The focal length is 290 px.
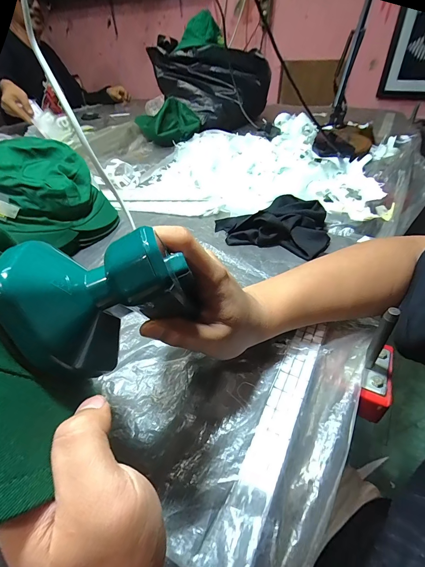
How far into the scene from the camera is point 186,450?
0.236 m

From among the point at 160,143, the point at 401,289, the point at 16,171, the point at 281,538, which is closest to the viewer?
the point at 281,538

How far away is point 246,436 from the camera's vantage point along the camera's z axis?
9.37 inches

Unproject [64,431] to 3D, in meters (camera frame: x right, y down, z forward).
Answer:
(-0.062, 0.062, 0.120)

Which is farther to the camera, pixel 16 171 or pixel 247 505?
pixel 16 171

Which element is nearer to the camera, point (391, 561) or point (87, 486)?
point (87, 486)

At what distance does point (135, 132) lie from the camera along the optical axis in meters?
0.899

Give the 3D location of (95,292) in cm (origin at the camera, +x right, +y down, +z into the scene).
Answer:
(-6.4, 0.5, 15.6)

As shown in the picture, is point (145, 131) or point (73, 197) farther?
point (145, 131)

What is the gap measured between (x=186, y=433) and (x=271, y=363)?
105 mm

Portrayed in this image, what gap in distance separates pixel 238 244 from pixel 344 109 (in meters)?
0.548

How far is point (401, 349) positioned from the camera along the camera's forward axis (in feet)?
1.044

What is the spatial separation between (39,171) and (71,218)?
0.076 metres

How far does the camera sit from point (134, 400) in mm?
270

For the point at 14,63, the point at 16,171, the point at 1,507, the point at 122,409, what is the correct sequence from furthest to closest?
1. the point at 14,63
2. the point at 16,171
3. the point at 122,409
4. the point at 1,507

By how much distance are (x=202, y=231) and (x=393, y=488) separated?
40.20 inches

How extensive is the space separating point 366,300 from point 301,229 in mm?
169

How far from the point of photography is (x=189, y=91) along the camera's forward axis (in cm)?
91.8

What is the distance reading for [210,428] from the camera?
249 mm

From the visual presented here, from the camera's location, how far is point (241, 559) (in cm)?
18.5

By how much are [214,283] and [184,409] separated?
12.9 centimetres

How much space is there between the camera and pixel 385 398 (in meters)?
0.282

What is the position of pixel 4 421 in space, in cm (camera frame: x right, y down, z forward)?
(-8.1, 5.4, 11.2)
